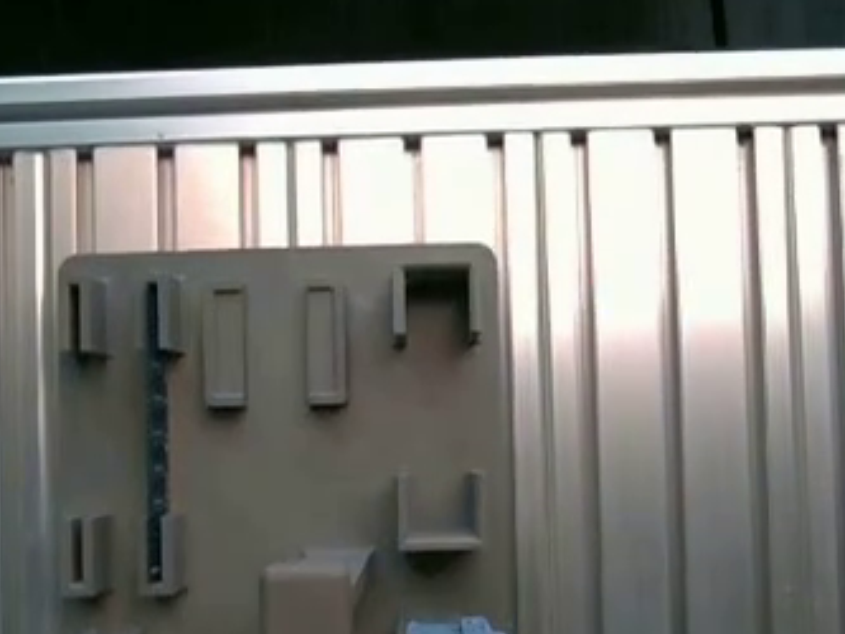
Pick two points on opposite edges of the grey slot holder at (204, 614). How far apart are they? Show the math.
Physical span ≈ 21.3 cm
Edge pixels: (54, 481), (511, 481)
Apparent span = 511 - 54 = 457 px
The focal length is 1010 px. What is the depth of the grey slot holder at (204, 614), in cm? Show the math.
Depth = focal length * physical span / apparent span = 1010 * 21.3 / 457 = 47.1 cm
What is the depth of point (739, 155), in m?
0.48
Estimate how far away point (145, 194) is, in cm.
47.8
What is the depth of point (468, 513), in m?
0.45
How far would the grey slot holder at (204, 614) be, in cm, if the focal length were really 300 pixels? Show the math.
Depth = focal length * physical span / apparent span = 300 * 21.3 / 457 = 14.0 cm
